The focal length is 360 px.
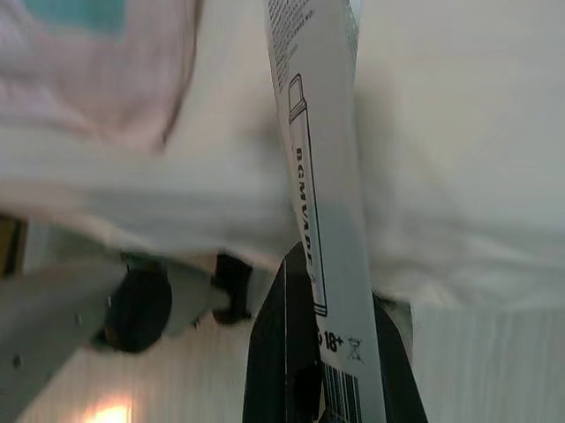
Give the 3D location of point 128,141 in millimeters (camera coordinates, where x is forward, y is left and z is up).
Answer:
(211, 92, 39)

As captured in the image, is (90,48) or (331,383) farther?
(90,48)

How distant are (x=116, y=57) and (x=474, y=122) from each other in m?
0.169

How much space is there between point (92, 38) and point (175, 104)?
50mm

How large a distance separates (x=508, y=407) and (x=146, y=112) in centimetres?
69.8

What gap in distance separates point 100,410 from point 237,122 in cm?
87.5

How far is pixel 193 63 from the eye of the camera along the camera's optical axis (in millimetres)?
193

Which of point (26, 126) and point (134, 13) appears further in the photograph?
point (26, 126)

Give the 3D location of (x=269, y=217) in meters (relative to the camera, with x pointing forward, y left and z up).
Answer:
(0.213, 0.008, -0.006)

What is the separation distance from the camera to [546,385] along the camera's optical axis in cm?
57.0

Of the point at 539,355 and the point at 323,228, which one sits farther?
the point at 539,355

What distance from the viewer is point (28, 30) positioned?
0.494ft

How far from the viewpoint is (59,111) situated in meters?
0.212

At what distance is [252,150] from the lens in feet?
0.643

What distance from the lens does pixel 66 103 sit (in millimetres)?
194

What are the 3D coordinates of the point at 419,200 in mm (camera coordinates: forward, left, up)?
(183, -70, 3)

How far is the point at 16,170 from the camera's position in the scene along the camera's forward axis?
9.79 inches

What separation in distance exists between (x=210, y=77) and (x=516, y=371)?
2.174 feet

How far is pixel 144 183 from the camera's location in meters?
0.218

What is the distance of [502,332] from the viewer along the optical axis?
1.932 feet

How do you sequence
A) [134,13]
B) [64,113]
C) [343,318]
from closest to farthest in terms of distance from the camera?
[343,318] < [134,13] < [64,113]

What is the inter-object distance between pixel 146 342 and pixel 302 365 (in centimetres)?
32.2

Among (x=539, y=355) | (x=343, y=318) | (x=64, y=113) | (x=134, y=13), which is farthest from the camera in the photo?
(x=539, y=355)
